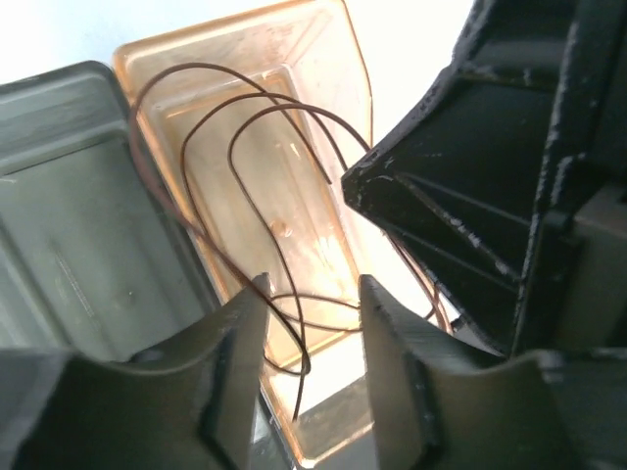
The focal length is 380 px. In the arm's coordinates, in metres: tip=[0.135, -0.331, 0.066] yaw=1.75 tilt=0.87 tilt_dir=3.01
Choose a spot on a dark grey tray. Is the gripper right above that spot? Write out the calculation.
Dark grey tray: pixel (69, 196)
Where the gripper would land: (278, 265)
Error right in the image ≈ -0.093 m
Error up in the image ≈ 0.035 m
Image right, in the arm's axes = (cos(yaw), sin(yaw)) = (cos(1.75), sin(1.75)) = (-0.178, 0.984)
Image up, in the arm's axes = (-sin(yaw), cos(yaw)) = (-0.984, -0.178)
Move = error right * image right + error up * image up = -0.093 * (-0.178, 0.984) + 0.035 * (-0.984, -0.178) = (-0.018, -0.098) m
Goal = tip + move = (0.135, -0.331) + (-0.018, -0.098) = (0.117, -0.429) m
Distance to move = sqrt((-0.018)^2 + (-0.098)^2) = 0.100 m
Lined up (within 0.02 m)? 0.100 >= 0.02, so no
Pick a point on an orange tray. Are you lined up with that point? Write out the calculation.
Orange tray: pixel (323, 59)
Where the gripper would land: (278, 265)
Error right in the image ≈ 0.027 m
Error up in the image ≈ 0.108 m
Image right, in the arm's axes = (cos(yaw), sin(yaw)) = (cos(1.75), sin(1.75)) = (-0.178, 0.984)
Image up, in the arm's axes = (-sin(yaw), cos(yaw)) = (-0.984, -0.178)
Move = error right * image right + error up * image up = 0.027 * (-0.178, 0.984) + 0.108 * (-0.984, -0.178) = (-0.111, 0.007) m
Goal = tip + move = (0.135, -0.331) + (-0.111, 0.007) = (0.024, -0.324) m
Distance to move = sqrt((-0.111)^2 + 0.007^2) = 0.111 m
Lined up (within 0.02 m)? 0.111 >= 0.02, so no
